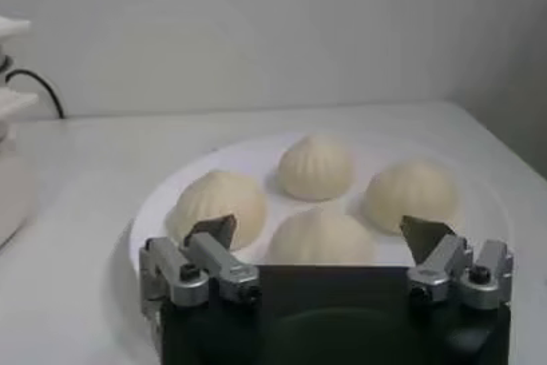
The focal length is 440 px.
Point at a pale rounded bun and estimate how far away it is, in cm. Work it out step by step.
Position in the image: (224, 193)
Opposite edges: (177, 203), (265, 215)
Size in the image = √((265 − 177)² + (215 − 203)²) = 89 px
Actual size ≈ 7.6 cm
Depth = focal length × actual size / size in the image = 440 × 7.6 / 89 = 37.6 cm
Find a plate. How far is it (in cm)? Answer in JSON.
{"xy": [250, 157], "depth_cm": 49.9}
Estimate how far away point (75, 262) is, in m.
0.359
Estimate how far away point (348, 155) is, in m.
0.457
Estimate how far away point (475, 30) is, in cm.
66.4
